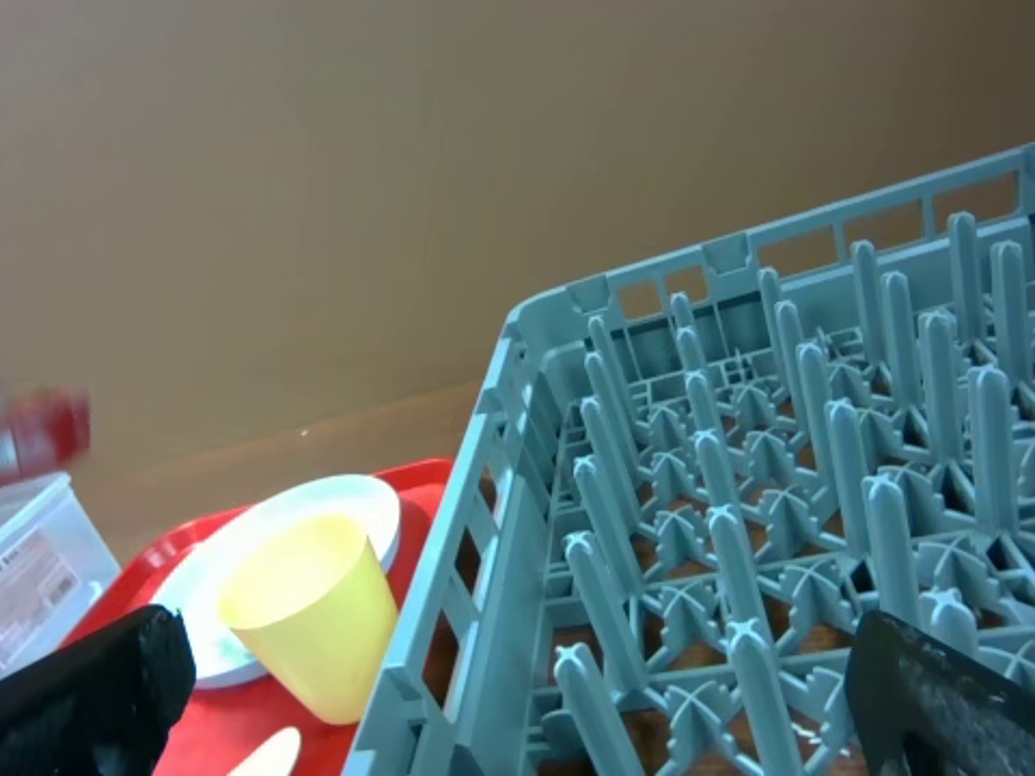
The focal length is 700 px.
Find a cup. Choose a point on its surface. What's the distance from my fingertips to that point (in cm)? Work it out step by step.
Where the fingertips would meet: pixel (511, 642), depth ≈ 9.5 cm
Cup: pixel (326, 656), depth ≈ 30.8 cm
Ahead = object depth - fingertip depth = 30.8 - 9.5 = 21.3 cm
Right of the fingertips ≈ -8.2 cm
Down from the fingertips ≈ 8.5 cm
Total distance = √(ahead² + right² + down²) = √(21.3² + (-8.2)² + 8.5²) = 24.4 cm
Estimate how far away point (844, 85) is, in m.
0.52
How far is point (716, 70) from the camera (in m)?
0.53
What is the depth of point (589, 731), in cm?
22.3
